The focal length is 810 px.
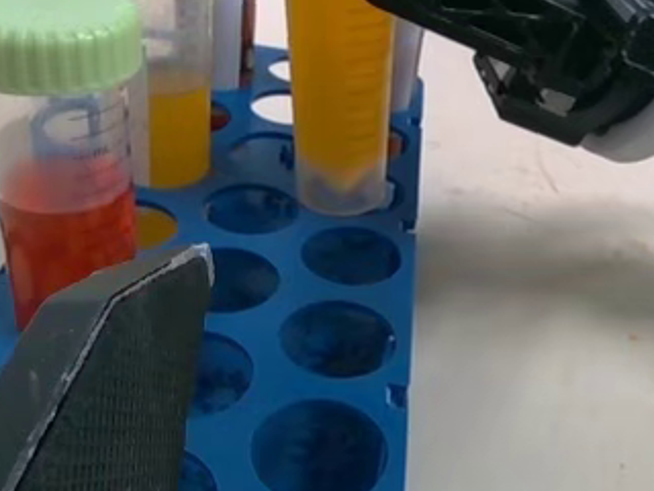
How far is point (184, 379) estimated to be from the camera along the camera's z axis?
95 mm

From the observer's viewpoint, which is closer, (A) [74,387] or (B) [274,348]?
(A) [74,387]

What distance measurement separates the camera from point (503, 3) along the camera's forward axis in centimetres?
19.1

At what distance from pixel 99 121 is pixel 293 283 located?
69 mm

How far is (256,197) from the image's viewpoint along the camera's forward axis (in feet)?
0.85

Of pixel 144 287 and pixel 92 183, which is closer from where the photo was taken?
pixel 144 287

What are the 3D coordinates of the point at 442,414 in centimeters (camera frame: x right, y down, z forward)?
(3.3, 4.8, 23.2)

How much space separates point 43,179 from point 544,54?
0.12 m

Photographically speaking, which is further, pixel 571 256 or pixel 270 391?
pixel 571 256

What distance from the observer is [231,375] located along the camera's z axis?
0.20 m

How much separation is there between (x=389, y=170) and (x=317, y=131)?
36 mm

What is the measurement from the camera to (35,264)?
0.18m

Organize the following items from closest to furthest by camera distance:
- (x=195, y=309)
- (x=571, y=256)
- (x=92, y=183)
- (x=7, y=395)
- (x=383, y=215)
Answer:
(x=7, y=395)
(x=195, y=309)
(x=92, y=183)
(x=383, y=215)
(x=571, y=256)

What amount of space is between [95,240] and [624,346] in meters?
0.17

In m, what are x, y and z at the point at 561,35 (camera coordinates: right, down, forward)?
(0.059, -0.053, 0.196)

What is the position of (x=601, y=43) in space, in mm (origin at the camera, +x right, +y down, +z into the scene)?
(70, -51, 197)

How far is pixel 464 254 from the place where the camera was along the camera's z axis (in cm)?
29.8

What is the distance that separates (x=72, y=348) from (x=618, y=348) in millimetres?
225

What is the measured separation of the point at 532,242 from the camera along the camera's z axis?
0.31m

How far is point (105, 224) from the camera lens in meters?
0.19

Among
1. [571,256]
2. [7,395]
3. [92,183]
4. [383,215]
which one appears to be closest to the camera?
[7,395]

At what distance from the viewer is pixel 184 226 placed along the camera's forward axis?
23.9 cm

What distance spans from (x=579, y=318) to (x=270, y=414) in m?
0.14
